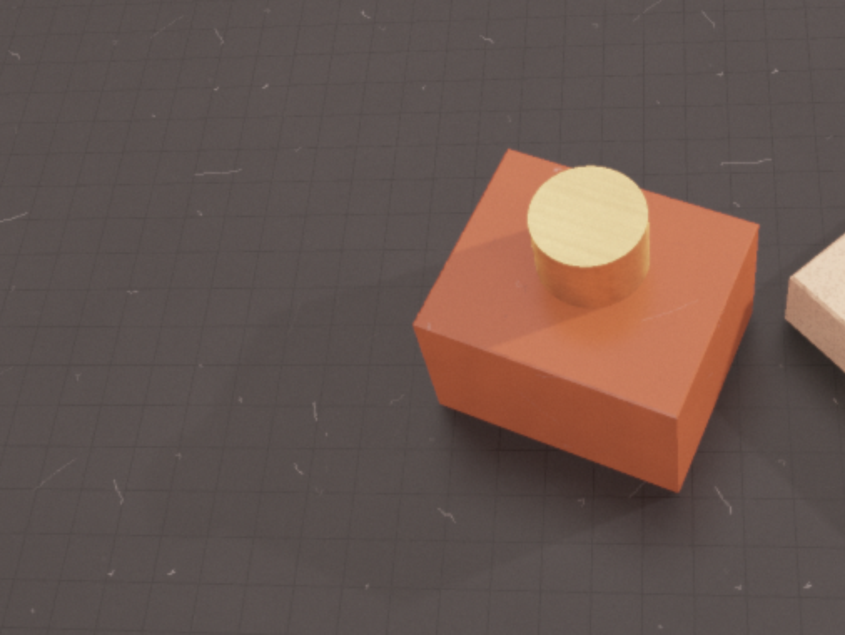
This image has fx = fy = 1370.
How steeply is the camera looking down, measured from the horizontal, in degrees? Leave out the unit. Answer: 59
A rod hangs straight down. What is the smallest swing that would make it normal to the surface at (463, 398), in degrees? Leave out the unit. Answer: 90
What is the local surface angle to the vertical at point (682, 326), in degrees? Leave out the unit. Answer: 90
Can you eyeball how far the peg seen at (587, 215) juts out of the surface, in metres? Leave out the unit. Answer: 0.019
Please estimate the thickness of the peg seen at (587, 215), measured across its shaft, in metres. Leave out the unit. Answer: 0.027
